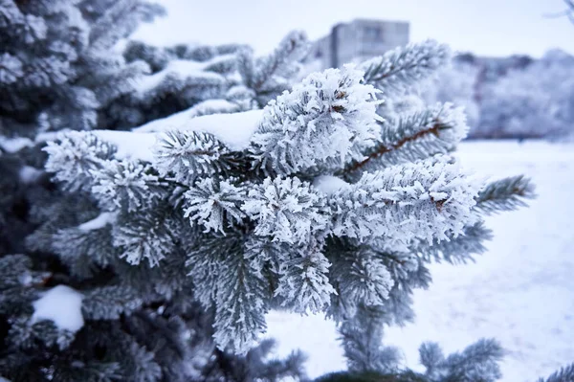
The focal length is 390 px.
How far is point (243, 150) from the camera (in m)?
0.395
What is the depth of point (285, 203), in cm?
33.9
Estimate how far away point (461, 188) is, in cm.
30.4
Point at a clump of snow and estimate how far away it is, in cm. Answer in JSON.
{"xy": [211, 124], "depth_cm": 41.3}
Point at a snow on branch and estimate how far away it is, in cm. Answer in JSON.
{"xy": [407, 203], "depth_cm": 31.7}
